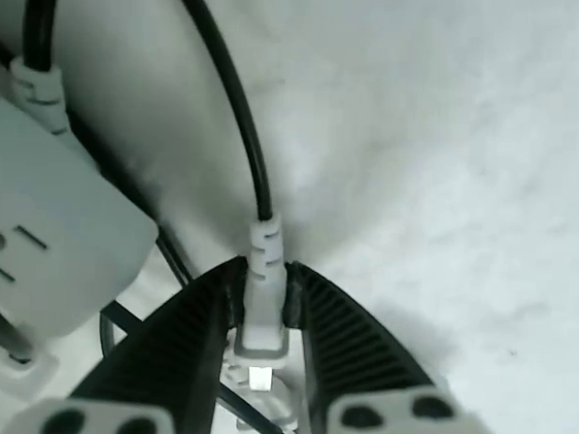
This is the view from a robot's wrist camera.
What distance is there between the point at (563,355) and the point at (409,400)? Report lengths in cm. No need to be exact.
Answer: About 9 centimetres
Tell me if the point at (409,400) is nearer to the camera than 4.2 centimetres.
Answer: No
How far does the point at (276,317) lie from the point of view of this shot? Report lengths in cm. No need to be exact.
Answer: About 12 centimetres
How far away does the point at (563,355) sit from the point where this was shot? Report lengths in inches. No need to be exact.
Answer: About 6 inches
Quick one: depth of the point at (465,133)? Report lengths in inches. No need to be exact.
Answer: About 4 inches
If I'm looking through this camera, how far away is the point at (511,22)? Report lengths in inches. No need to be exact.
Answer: About 3 inches
